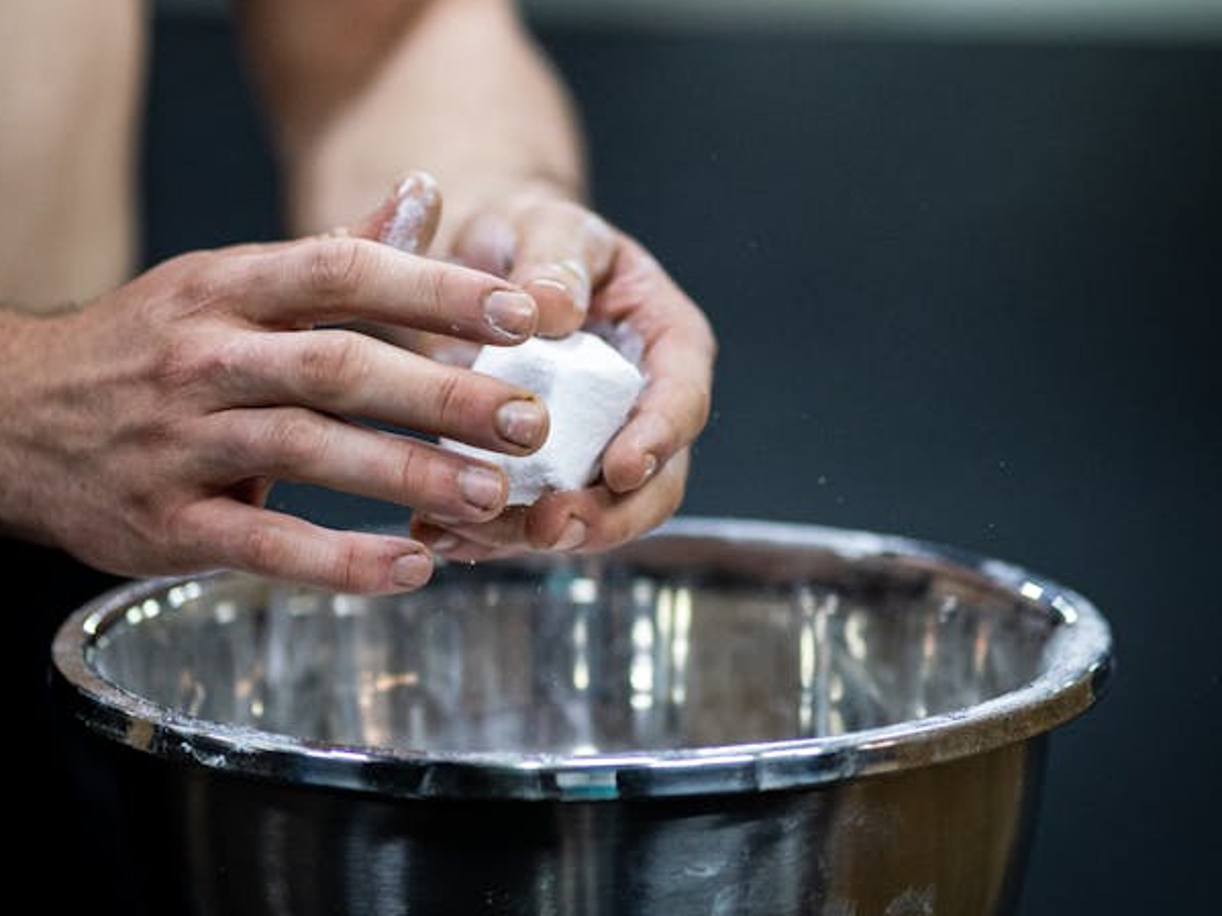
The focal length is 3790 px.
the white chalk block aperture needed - 5.9 centimetres.
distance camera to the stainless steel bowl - 109.4 centimetres.
